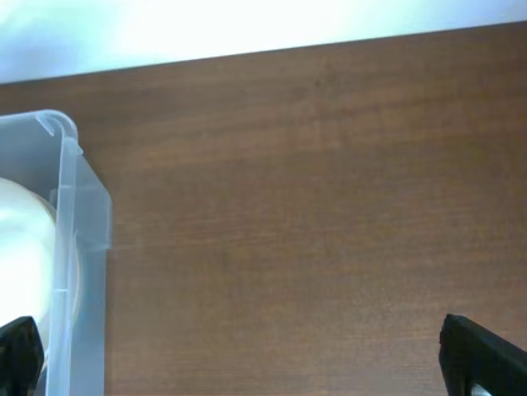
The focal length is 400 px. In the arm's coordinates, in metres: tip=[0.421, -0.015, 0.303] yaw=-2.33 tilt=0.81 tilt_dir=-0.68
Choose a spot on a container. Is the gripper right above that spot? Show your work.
Container: at (18, 147)
Spot straight below the gripper: (258, 350)
Offset right in the image ≈ -0.214 m
Offset up in the image ≈ 0.172 m
Image right, in the arm's axes = (cos(yaw), sin(yaw)) = (cos(-2.33), sin(-2.33)) = (-0.688, -0.725)
Image up, in the arm's axes = (-sin(yaw), cos(yaw)) = (0.725, -0.688)
Move = offset right × image right + offset up × image up = -0.214 × (-0.688, -0.725) + 0.172 × (0.725, -0.688) = (0.272, 0.037) m
Target = tip + move = (0.421, -0.015) + (0.272, 0.037) = (0.693, 0.022) m
Distance to move = √(0.272² + 0.037²) = 0.275 m
Lined up (within 0.02 m)? 0.275 ≥ 0.02, so no
